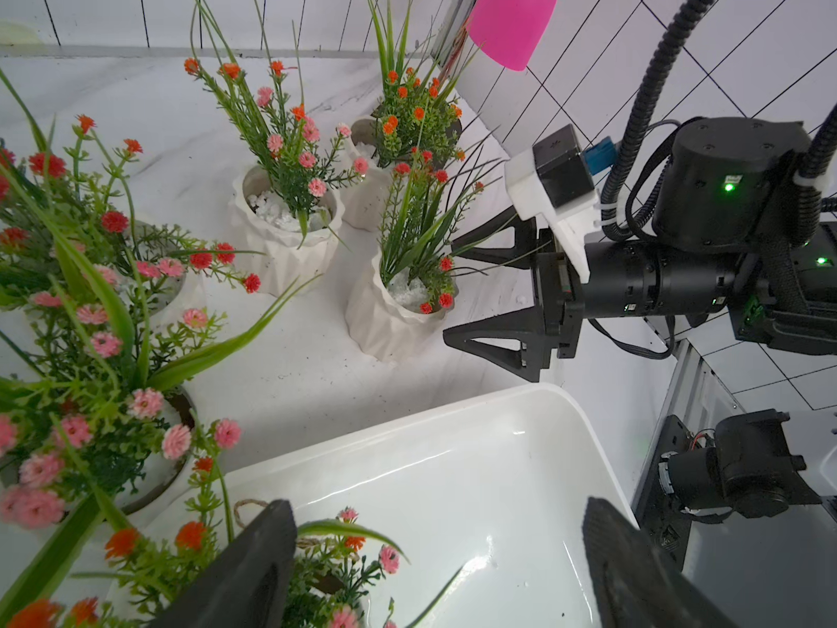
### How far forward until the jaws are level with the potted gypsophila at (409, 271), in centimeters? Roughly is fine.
Roughly 24 cm.

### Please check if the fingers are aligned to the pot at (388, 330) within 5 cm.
No.

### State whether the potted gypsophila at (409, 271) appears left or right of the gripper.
Left.

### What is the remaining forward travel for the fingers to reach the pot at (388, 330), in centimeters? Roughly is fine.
Roughly 21 cm.

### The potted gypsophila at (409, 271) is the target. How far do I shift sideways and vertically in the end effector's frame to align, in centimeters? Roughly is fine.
Left by 2 cm / down by 2 cm.

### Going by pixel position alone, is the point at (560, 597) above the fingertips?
No.

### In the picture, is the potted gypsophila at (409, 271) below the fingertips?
No.

